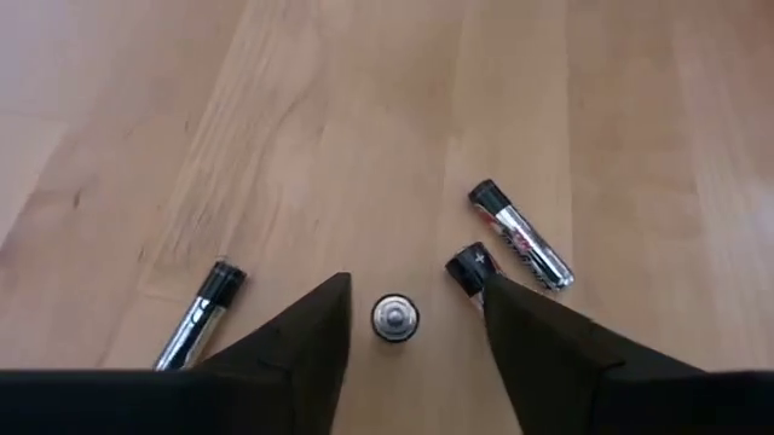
If a waterline drawn on the image rose steadily from its bottom edge, which of the small dark-tipped battery located at (490, 201) or the small dark-and-silver battery located at (393, 313) would it reach first?
the small dark-and-silver battery
If a second camera were placed far out along the first camera's view direction, facing back at it, which object would it see as more distant, the small dark-tipped battery located at (490, 201) or the small dark-and-silver battery located at (393, 313)?
the small dark-and-silver battery
Plotting raw top-origin pixel (x, y) centers on a standard y-up chart, which point sits nearer the chart's bottom, the small dark-and-silver battery located at (393, 313) or the small dark-tipped battery located at (490, 201)?
the small dark-tipped battery
